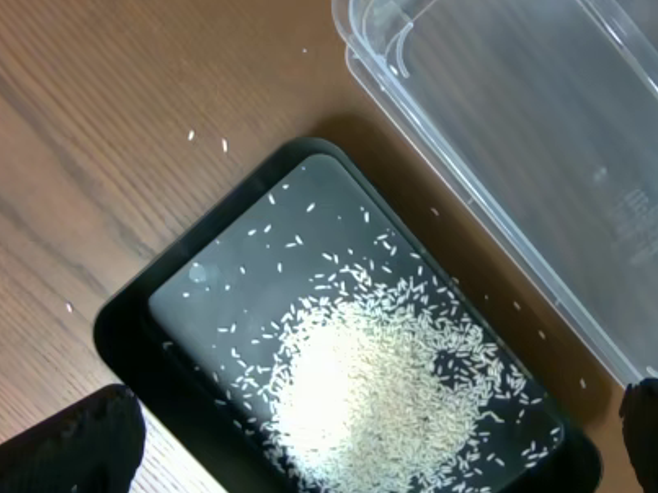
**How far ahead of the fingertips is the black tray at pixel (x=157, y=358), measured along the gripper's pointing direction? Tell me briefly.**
Around 0.200 m to go.

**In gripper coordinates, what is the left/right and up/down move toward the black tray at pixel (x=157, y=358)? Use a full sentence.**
The gripper should go 0.143 m to the left and 0.159 m down.

